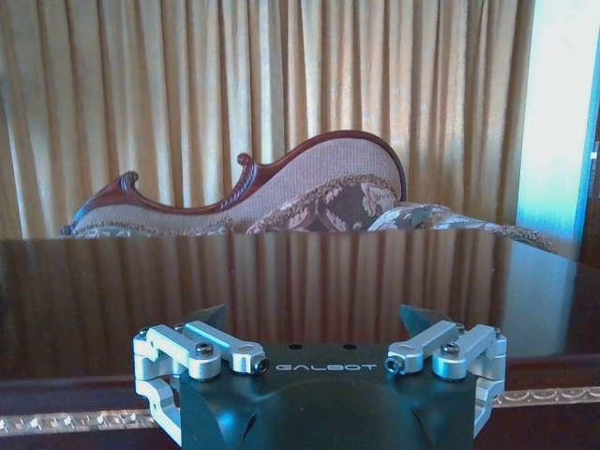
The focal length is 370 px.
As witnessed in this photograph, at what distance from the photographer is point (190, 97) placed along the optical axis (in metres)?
2.237

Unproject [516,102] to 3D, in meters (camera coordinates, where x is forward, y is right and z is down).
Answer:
(2.377, 1.435, -0.814)

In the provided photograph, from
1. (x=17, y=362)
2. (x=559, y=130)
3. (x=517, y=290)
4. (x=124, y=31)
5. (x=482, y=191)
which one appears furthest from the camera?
(x=482, y=191)

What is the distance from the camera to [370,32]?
7.454ft

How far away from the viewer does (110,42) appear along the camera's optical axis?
214.8 centimetres

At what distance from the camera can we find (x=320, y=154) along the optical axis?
1803 mm

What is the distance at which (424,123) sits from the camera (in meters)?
2.383

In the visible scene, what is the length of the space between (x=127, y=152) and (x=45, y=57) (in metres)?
0.695

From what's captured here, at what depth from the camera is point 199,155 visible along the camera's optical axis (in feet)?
7.578

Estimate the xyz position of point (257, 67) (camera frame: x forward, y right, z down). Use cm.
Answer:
(222.2, -23.7, -97.4)

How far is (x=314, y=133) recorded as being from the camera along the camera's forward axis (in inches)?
91.96

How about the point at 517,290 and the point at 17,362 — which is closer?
the point at 17,362

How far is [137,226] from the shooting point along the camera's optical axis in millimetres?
1646

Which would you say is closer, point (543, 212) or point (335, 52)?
point (543, 212)

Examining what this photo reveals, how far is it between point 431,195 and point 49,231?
2.507m

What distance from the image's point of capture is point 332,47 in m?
2.272

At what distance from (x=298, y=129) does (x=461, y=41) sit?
1163 mm

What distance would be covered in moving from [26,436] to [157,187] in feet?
7.282

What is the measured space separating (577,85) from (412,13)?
1074mm

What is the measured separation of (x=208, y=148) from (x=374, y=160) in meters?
1.071

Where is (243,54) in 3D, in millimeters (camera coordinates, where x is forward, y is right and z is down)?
(2197, -319, -1038)

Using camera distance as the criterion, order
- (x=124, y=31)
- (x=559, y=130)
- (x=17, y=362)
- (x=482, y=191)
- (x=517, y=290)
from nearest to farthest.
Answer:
(x=17, y=362), (x=517, y=290), (x=559, y=130), (x=124, y=31), (x=482, y=191)

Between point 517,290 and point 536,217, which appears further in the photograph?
point 536,217
